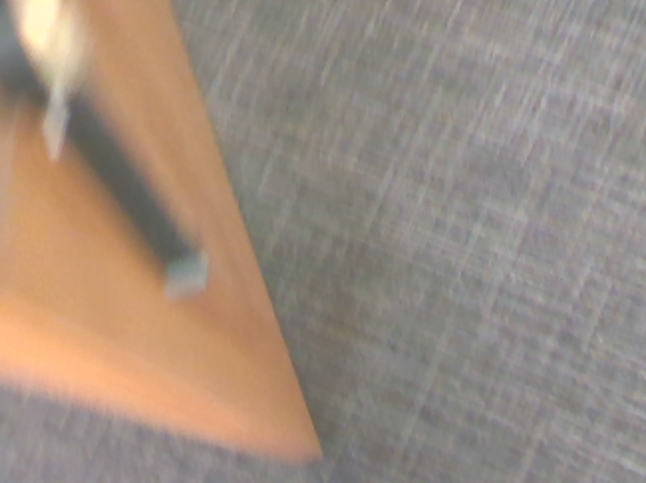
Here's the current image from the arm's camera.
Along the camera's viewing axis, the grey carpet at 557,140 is 1.25 m out.
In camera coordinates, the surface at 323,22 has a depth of 1.31 m.
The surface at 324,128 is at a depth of 1.28 m.
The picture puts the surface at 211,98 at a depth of 1.30 m.
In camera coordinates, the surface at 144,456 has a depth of 1.23 m.
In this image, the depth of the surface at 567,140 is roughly 1.25 m.
